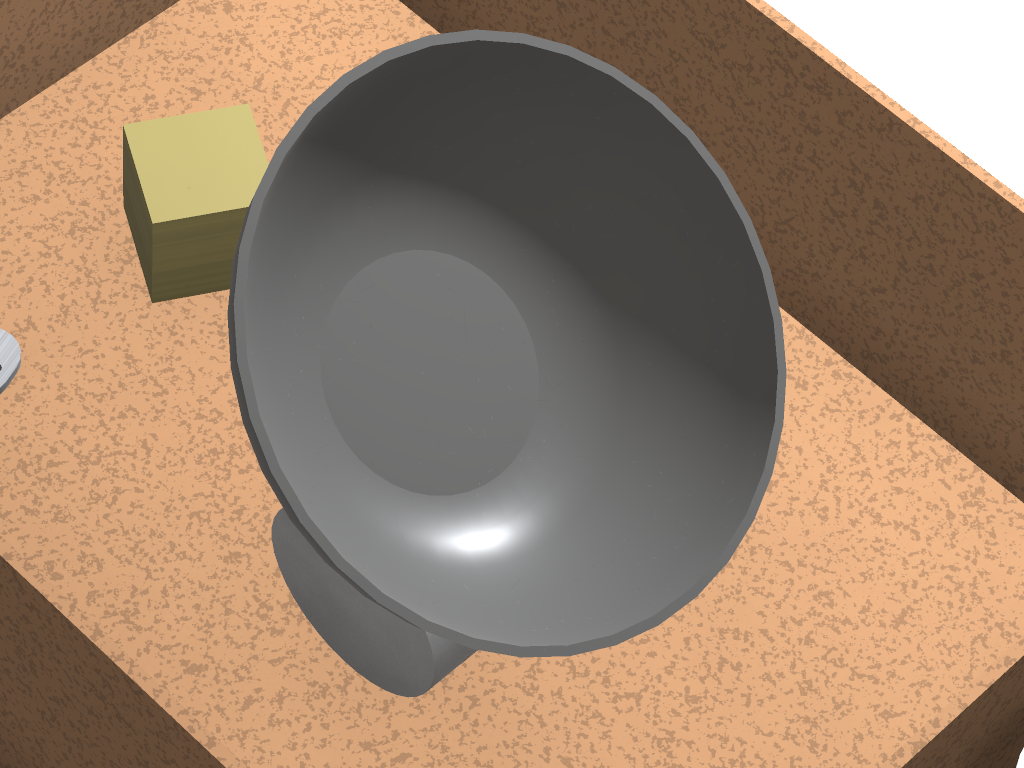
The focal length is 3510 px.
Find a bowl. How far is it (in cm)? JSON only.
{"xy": [507, 344], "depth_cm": 101.7}
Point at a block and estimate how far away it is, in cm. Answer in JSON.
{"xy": [190, 196], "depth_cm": 109.7}
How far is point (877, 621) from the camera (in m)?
1.07
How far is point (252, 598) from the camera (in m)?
1.06
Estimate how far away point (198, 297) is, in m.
1.12
